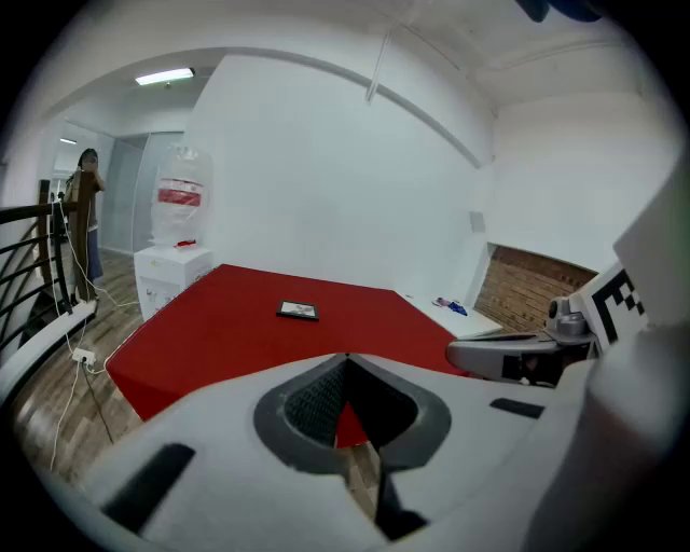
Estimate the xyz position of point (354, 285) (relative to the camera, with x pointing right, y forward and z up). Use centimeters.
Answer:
(6.1, 111.7, -6.2)

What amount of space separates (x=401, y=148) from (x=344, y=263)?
0.918 metres

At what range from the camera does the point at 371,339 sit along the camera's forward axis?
0.560 metres

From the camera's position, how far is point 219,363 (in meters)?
0.286

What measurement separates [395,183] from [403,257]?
20.91 inches

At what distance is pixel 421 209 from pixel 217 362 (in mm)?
1382

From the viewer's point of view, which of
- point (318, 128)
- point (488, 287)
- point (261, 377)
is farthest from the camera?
point (488, 287)

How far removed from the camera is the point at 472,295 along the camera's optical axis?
1.423 metres

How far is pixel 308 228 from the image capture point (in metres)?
0.933

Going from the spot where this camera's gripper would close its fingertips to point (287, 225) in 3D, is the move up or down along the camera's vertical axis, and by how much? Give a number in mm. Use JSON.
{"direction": "up", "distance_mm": 346}

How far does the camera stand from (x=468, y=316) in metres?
1.091

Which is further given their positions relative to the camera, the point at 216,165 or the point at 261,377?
the point at 216,165

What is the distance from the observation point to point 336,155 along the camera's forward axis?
84.8cm

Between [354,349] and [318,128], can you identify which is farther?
[318,128]

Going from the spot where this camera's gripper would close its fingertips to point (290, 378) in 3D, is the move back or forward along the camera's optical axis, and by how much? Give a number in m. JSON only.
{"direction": "back", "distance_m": 0.043}

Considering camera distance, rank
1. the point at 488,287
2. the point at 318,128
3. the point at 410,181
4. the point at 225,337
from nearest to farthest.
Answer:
1. the point at 225,337
2. the point at 318,128
3. the point at 410,181
4. the point at 488,287

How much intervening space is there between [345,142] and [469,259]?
57.51 inches

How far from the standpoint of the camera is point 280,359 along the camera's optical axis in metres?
0.366

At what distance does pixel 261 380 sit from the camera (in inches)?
2.49

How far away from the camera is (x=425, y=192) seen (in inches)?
42.70

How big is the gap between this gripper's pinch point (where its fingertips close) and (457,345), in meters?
0.103

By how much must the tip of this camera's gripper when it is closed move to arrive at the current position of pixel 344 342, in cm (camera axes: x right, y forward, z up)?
(-1.1, 39.6, -16.1)

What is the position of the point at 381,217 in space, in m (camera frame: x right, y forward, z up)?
(0.241, 1.045, 0.397)

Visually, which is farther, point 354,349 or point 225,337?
point 354,349

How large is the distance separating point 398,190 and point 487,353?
1.161 meters

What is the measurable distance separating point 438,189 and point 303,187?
3.380 feet

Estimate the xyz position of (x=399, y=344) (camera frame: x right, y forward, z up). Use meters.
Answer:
(0.202, 0.565, -0.255)
